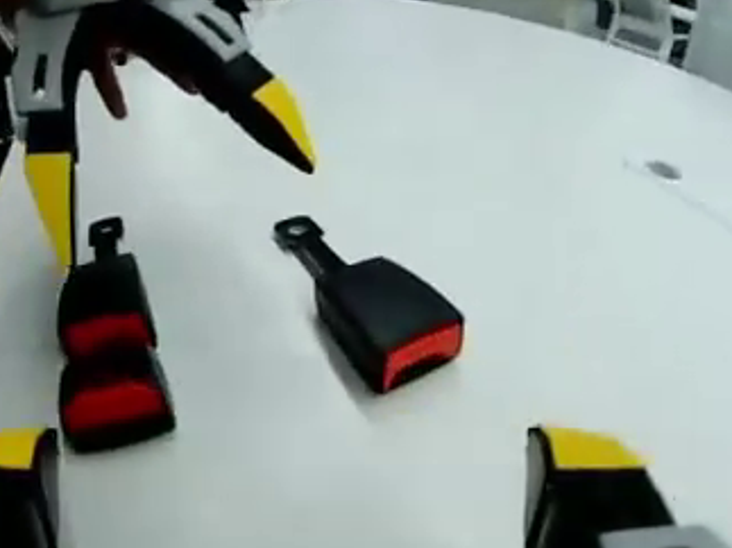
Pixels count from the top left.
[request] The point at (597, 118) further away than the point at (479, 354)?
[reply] Yes
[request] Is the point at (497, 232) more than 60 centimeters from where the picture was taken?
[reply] No
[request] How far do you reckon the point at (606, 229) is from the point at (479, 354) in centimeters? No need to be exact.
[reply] 17 centimeters
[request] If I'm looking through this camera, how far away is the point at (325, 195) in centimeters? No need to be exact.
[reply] 36 centimeters
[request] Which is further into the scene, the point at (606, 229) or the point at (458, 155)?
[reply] The point at (458, 155)
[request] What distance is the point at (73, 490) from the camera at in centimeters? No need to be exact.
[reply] 16 centimeters
